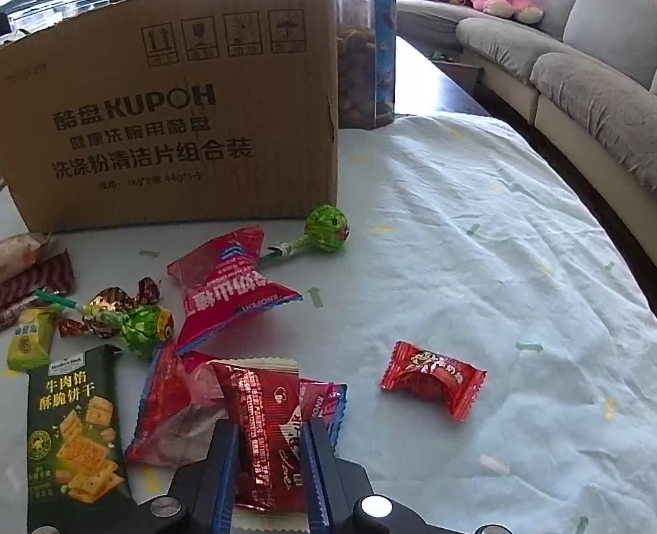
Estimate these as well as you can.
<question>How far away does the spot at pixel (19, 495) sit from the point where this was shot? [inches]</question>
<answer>4.4 inches</answer>
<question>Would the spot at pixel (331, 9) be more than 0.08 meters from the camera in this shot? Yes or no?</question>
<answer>yes</answer>
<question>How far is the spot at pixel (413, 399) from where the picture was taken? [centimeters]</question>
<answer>16.0 centimeters</answer>
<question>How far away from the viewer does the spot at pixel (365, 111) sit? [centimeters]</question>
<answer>35.6 centimeters</answer>
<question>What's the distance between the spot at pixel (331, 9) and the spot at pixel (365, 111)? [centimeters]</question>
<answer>19.2 centimeters</answer>
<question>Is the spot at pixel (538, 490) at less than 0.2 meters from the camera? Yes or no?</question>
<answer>yes</answer>
